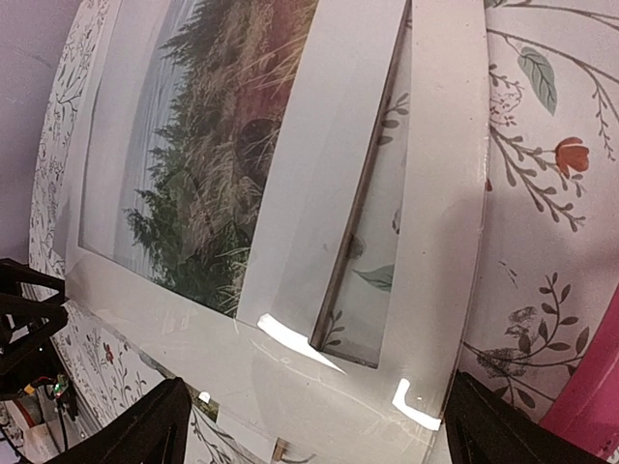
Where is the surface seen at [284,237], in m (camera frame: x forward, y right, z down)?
(0.123, -0.010, 0.003)

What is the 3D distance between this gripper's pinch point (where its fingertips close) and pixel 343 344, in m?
0.026

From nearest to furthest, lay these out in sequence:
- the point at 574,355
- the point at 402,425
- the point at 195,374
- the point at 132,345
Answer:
the point at 574,355 → the point at 402,425 → the point at 195,374 → the point at 132,345

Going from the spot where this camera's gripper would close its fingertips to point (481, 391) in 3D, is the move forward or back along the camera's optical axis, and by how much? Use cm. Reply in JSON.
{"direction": "back", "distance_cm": 1.9}

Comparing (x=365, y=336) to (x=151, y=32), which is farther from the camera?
(x=151, y=32)

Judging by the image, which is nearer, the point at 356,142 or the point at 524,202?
the point at 524,202

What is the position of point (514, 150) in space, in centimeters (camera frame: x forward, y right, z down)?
(8.4, 6.1, -2.4)

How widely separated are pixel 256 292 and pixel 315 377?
4.1 cm

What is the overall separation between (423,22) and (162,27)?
0.552ft

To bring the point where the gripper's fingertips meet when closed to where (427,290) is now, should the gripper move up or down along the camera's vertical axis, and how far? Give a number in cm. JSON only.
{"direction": "up", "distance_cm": 3.3}

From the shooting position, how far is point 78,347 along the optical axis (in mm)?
279

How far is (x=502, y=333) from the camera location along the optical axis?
0.087 m

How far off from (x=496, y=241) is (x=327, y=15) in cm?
10.3

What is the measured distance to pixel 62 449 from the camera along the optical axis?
0.471 metres

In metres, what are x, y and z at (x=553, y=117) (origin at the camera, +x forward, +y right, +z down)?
(0.076, 0.073, -0.034)

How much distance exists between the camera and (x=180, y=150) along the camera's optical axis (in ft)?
0.515

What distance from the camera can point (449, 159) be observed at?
9.4 centimetres

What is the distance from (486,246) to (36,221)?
1.773ft

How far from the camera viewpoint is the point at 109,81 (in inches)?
8.42

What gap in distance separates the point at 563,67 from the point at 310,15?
9.6 cm

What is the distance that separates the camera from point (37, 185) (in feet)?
1.211

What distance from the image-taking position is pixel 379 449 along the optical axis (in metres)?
0.105

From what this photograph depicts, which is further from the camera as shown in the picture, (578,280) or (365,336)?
(365,336)

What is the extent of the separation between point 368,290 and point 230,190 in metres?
0.071

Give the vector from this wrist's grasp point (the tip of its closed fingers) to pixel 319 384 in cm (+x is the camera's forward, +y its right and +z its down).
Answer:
(2.5, 0.2, 0.7)

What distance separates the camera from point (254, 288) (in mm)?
131

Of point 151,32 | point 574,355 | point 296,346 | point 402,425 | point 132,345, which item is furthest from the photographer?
point 132,345
